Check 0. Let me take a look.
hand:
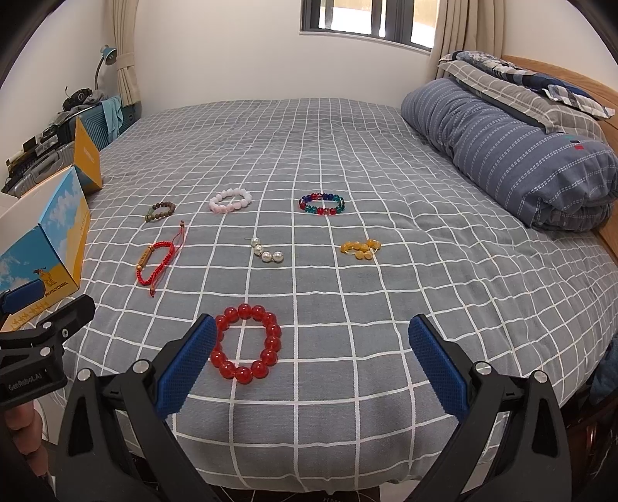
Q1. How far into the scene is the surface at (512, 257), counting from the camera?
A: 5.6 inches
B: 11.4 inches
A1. B

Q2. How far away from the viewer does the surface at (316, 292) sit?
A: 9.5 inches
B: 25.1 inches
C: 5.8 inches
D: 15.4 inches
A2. A

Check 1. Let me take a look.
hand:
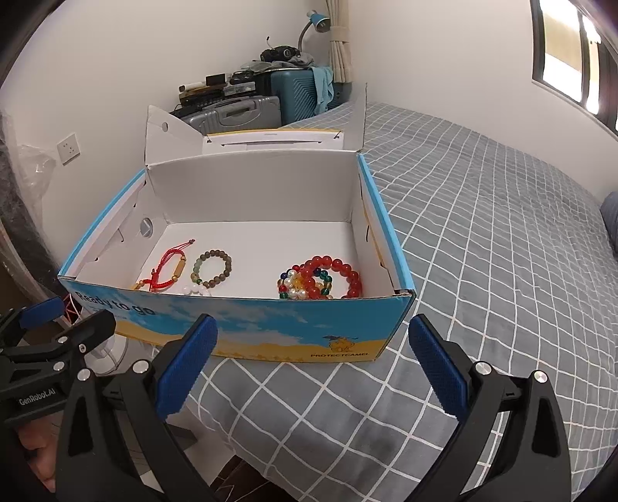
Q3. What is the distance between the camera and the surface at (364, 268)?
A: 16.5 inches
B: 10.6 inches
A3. B

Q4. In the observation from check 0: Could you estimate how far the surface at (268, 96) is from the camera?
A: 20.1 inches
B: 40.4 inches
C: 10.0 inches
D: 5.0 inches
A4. B

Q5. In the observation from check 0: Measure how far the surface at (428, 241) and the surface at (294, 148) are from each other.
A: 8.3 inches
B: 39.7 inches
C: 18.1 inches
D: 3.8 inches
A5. C

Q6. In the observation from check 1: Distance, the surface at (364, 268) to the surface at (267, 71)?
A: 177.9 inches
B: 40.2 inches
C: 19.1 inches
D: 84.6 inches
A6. B

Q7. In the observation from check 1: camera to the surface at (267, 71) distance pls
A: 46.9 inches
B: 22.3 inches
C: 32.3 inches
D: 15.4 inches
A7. C

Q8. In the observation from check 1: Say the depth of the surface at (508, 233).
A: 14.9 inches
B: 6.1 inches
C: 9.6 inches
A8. A

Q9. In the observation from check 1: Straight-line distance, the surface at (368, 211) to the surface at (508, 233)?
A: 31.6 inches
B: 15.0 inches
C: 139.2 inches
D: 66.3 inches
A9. B

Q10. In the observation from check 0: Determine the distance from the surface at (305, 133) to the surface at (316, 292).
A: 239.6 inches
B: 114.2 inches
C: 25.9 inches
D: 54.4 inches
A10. C

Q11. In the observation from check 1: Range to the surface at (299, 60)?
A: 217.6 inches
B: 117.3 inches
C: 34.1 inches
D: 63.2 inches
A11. C

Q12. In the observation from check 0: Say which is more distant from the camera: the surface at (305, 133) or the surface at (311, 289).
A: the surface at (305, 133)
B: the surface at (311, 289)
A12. A

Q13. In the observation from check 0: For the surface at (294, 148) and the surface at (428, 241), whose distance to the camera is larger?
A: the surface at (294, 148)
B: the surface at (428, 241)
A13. A

